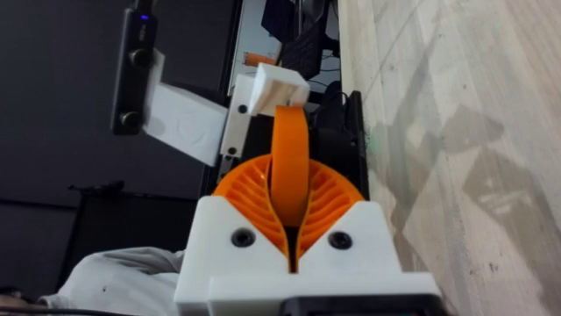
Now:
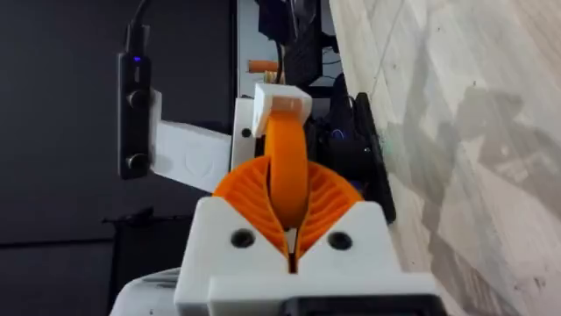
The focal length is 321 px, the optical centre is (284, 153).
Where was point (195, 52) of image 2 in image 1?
[194, 34]
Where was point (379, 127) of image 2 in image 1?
[368, 125]
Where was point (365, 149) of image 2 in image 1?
[351, 143]
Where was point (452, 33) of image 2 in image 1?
[452, 40]
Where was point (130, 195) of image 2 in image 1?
[102, 165]
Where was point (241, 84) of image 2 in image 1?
[234, 75]
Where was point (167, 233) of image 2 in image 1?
[135, 210]
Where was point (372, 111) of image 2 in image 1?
[363, 109]
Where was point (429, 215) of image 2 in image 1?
[403, 209]
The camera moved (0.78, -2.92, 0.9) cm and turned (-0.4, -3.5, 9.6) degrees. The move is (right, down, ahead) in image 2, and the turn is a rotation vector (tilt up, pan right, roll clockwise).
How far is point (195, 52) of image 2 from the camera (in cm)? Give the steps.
Same point in image 1: (194, 34)
Lens distortion: small
Without the rotation = (194, 34) rotated by (0.4, 3.5, -9.6) degrees = (196, 48)
Parallax in y = 48 − 52 = -4 px, too small to triangulate
Depth ≈ 246.5 cm
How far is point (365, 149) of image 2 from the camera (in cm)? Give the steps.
Same point in image 1: (351, 143)
Lens distortion: small
Without the rotation = (351, 143) rotated by (0.4, 3.5, -9.6) degrees = (369, 128)
Parallax in y = 128 − 149 = -21 px
Pixels from centre = 128 − 153 = -25 px
Depth = (focal length × move down − pixels from centre × move ahead) / parallax = (321 × (-2.92) − (-25) × 0.9) / (-21) = (-937.32 − (-22.5)) / (-21) = -914.82 / (-21) = 43.6 cm
